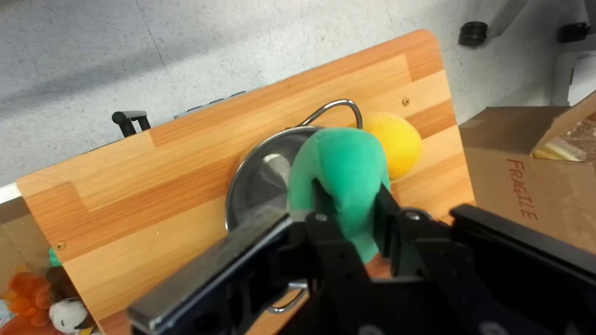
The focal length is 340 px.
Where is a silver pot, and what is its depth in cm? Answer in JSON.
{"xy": [257, 190], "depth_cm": 29.8}
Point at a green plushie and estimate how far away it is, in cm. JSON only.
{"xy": [340, 157], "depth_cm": 16.4}
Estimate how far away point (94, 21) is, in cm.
73.1
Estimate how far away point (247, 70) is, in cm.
83.8
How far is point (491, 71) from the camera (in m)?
1.015
